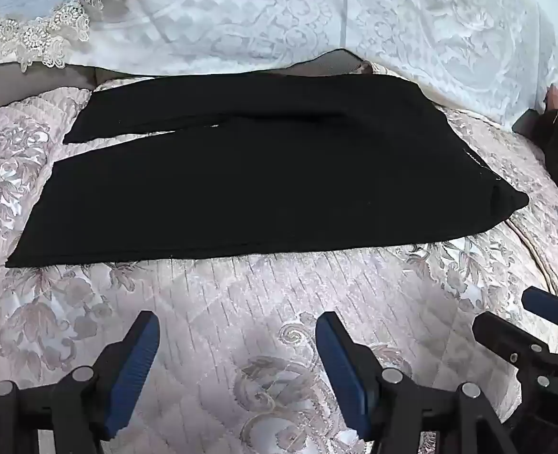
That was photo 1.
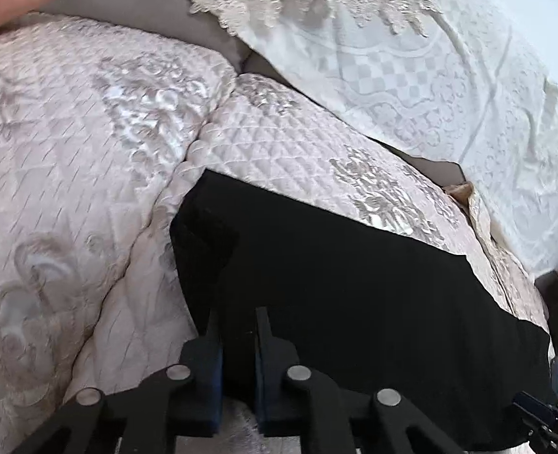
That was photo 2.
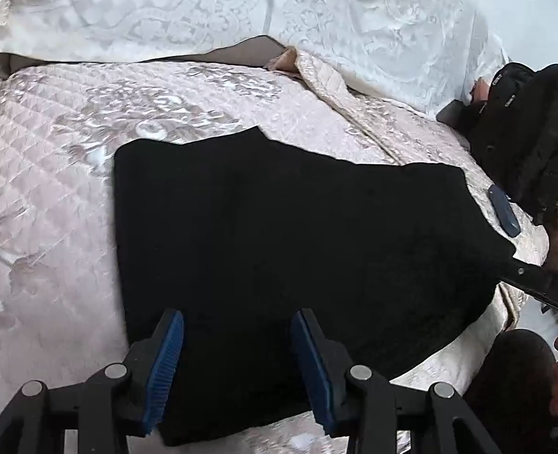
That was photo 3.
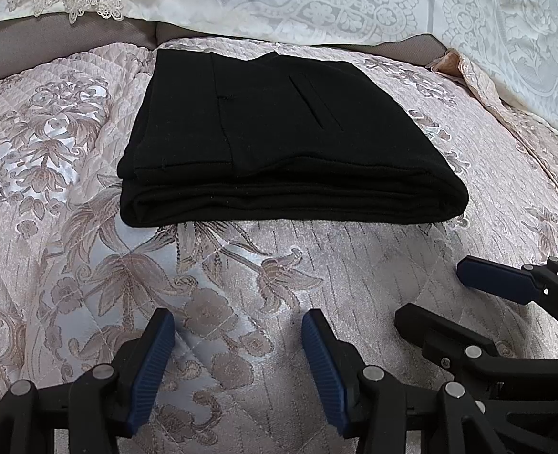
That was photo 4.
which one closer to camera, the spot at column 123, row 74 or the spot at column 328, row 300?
The spot at column 328, row 300
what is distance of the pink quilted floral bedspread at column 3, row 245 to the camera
Approx. 5.1 inches
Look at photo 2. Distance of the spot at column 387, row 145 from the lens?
Approx. 21.5 inches
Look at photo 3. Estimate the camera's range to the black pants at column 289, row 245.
Approx. 7.4 inches
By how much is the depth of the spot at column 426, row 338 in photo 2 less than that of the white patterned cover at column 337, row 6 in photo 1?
9.5 inches
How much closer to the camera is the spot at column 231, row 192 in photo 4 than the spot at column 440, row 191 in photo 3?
6.7 inches
